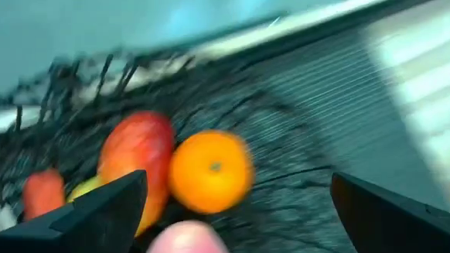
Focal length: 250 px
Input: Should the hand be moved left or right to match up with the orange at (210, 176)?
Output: left
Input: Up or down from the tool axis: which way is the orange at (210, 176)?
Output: down
